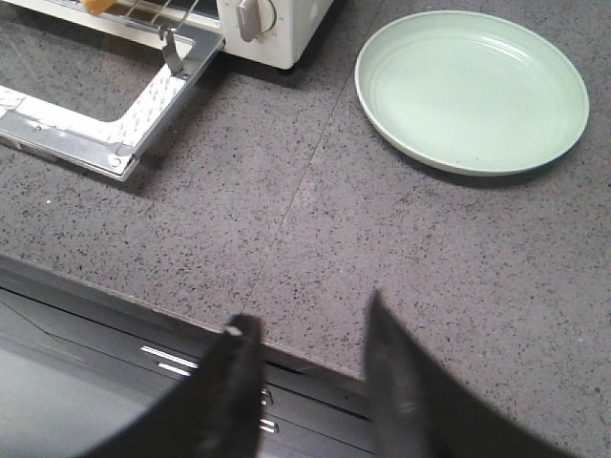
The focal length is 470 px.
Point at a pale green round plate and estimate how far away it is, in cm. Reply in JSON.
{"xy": [468, 91], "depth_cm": 43.4}
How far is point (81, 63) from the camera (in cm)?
44.9
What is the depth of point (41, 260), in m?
0.339
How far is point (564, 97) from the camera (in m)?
0.414
